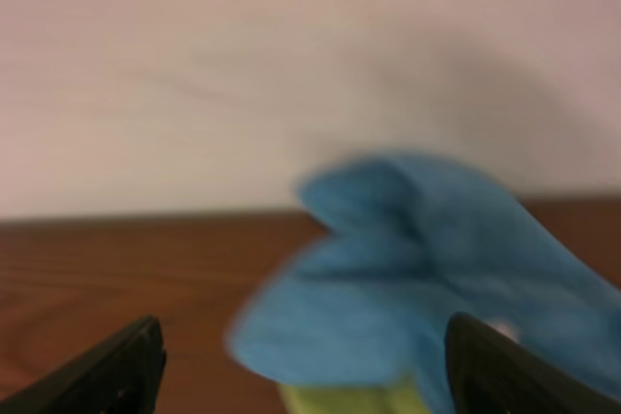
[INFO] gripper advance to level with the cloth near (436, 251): 17.1 cm
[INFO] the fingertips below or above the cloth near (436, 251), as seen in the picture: Below
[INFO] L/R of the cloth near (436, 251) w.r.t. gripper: Right
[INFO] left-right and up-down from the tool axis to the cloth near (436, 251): 10.3 cm to the right and 7.7 cm down
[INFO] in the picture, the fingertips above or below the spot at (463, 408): Above
